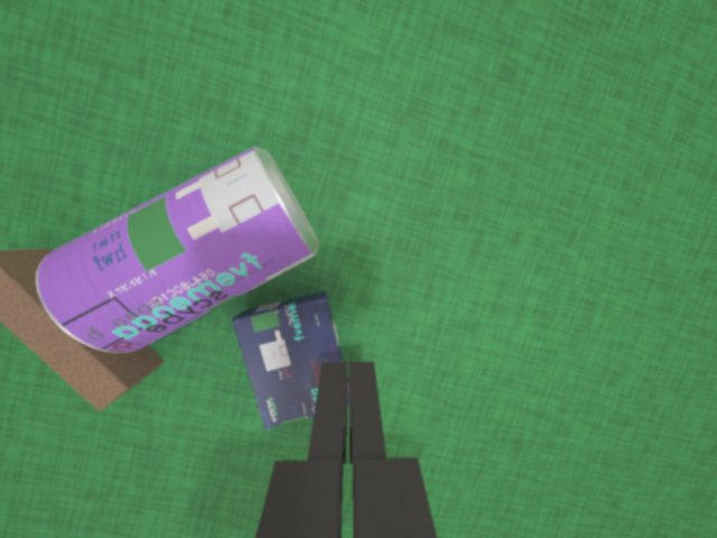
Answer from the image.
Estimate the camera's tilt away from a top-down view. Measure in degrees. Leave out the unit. 8
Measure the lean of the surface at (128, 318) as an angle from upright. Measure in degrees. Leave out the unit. 58
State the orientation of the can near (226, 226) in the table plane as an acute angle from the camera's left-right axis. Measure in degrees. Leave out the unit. 28
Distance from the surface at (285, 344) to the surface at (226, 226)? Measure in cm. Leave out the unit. 9
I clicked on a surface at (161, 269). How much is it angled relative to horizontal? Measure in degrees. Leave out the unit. 9
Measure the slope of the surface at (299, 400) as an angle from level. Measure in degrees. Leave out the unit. 0
